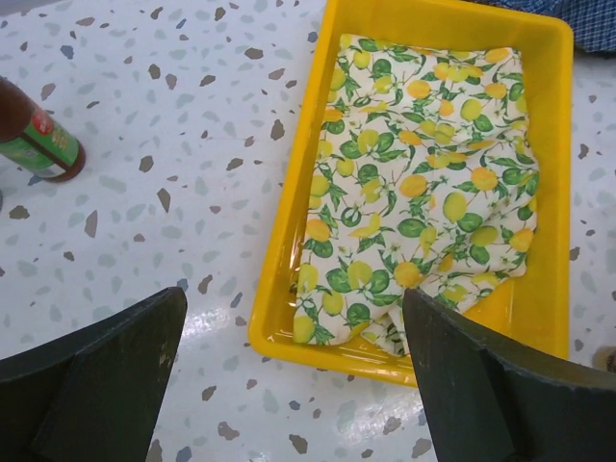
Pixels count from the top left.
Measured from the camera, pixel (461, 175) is 31.9 centimeters away.
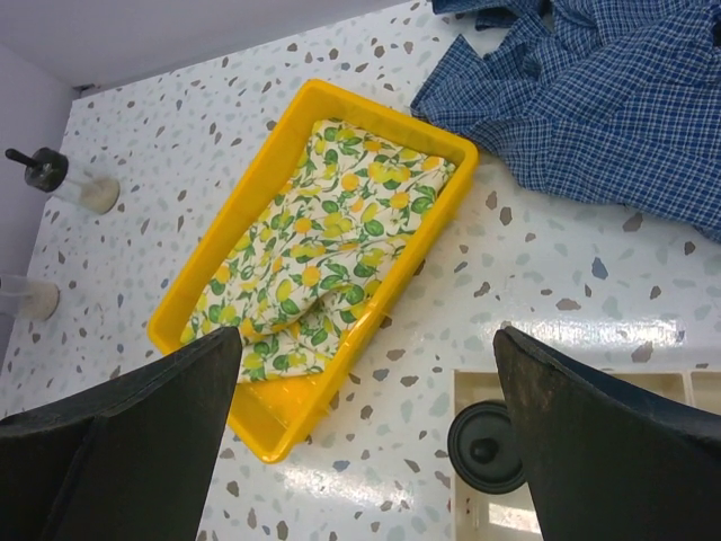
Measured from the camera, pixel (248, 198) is 54.1 centimeters away.
